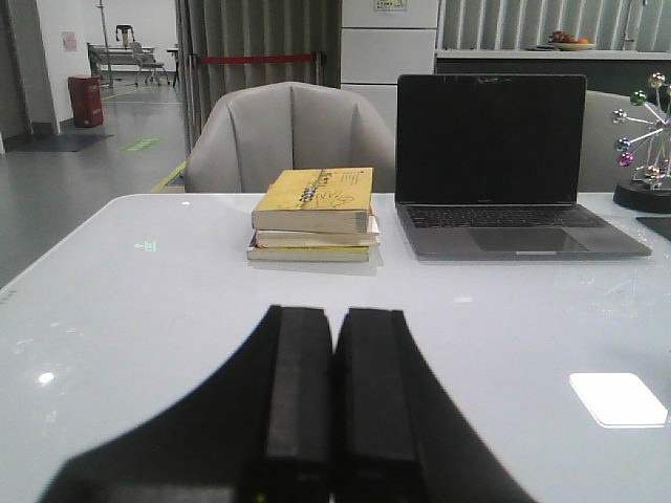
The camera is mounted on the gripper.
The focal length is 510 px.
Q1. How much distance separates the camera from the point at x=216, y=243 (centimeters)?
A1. 70.2 cm.

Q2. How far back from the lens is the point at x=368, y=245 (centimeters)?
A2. 64.7 cm.

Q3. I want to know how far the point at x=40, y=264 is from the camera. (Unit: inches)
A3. 25.2 in.

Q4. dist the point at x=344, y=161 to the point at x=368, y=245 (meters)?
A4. 0.566 m.

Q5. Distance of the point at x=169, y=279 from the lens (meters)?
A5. 0.603 m.

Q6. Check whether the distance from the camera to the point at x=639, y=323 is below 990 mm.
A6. Yes.

